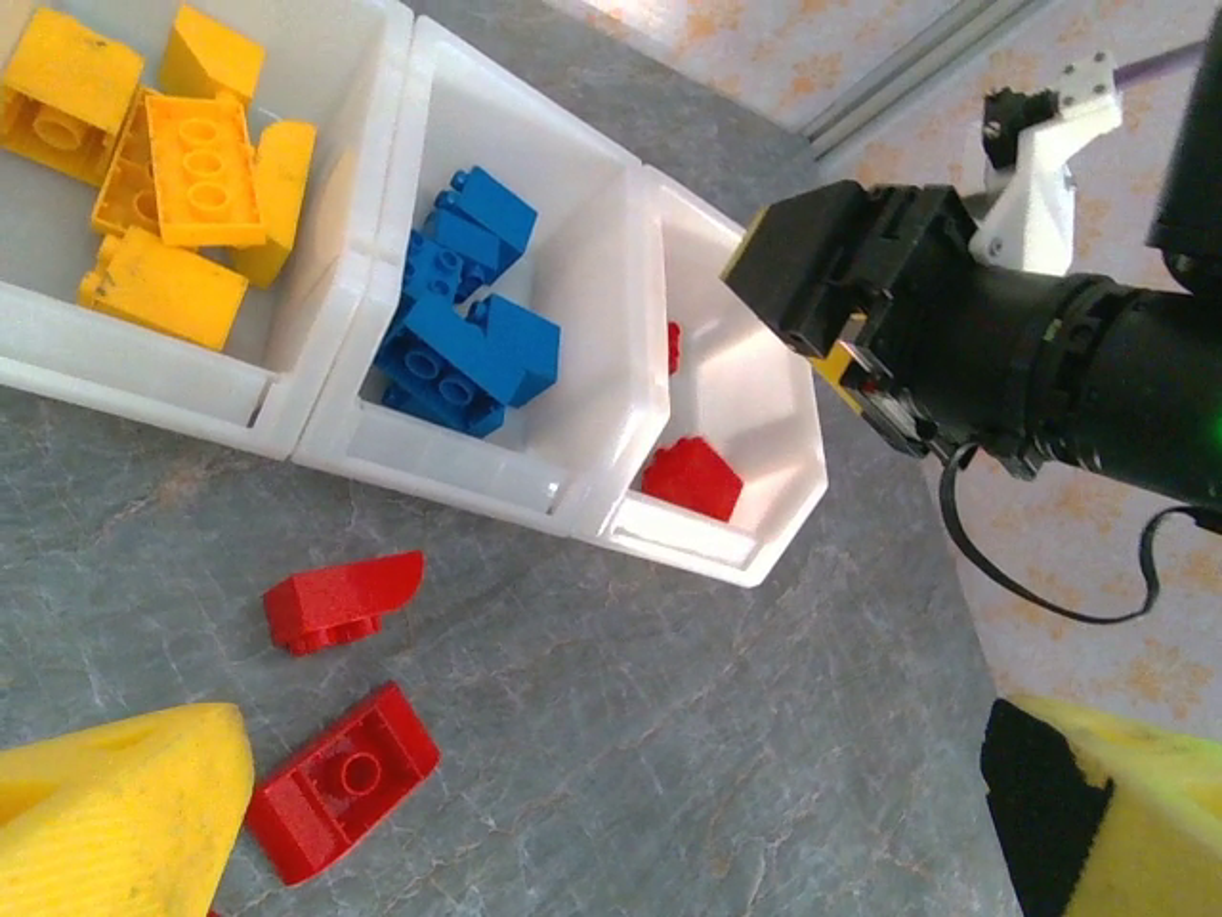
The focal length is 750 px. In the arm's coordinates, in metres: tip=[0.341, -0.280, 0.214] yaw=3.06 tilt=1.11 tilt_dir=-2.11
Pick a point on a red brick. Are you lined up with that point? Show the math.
Red brick: at (346, 598)
Where the gripper would land if lowered straight down: (184, 805)
Error right in the image ≈ 0.027 m
Error up in the image ≈ 0.062 m
Image right, in the arm's axes = (cos(yaw), sin(yaw)) = (cos(3.06), sin(3.06)) = (-0.997, 0.082)
Image up, in the arm's axes = (-sin(yaw), cos(yaw)) = (-0.082, -0.997)
Move = error right * image right + error up * image up = 0.027 * (-0.997, 0.082) + 0.062 * (-0.082, -0.997) = (-0.032, -0.060) m
Goal = tip + move = (0.341, -0.280) + (-0.032, -0.060) = (0.309, -0.340) m
Length of the move = sqrt((-0.032)^2 + (-0.060)^2) = 0.068 m
Lined up (within 0.02 m)? 0.068 >= 0.02, so no
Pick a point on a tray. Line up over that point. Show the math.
Tray: at (705, 545)
Where the gripper would land if lowered straight down: (184, 805)
Error right in the image ≈ 0.194 m
Error up in the image ≈ 0.120 m
Image right, in the arm's axes = (cos(yaw), sin(yaw)) = (cos(3.06), sin(3.06)) = (-0.997, 0.082)
Image up, in the arm's axes = (-sin(yaw), cos(yaw)) = (-0.082, -0.997)
Move = error right * image right + error up * image up = 0.194 * (-0.997, 0.082) + 0.120 * (-0.082, -0.997) = (-0.203, -0.104) m
Goal = tip + move = (0.341, -0.280) + (-0.203, -0.104) = (0.138, -0.384) m
Length of the move = sqrt((-0.203)^2 + (-0.104)^2) = 0.228 m
Lined up to begin with (within 0.02 m)? 0.228 >= 0.02, so no
